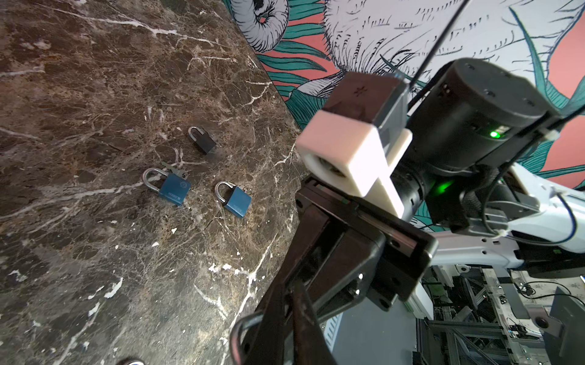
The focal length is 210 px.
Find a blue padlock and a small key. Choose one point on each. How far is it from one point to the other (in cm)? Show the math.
Blue padlock: pixel (236, 204), depth: about 37.1 cm
Small key: pixel (181, 172), depth: about 33.1 cm
Offset across the image: about 9.4 cm
Depth offset = 37.1 - 33.1 = 4.0 cm
Total distance = sqrt(offset across the image^2 + depth offset^2) = sqrt(9.4^2 + 4.0^2) = 10.2 cm
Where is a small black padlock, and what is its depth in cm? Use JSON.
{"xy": [204, 142], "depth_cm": 37.2}
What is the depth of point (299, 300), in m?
0.079
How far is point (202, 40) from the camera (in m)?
0.475
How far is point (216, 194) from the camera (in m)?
0.358
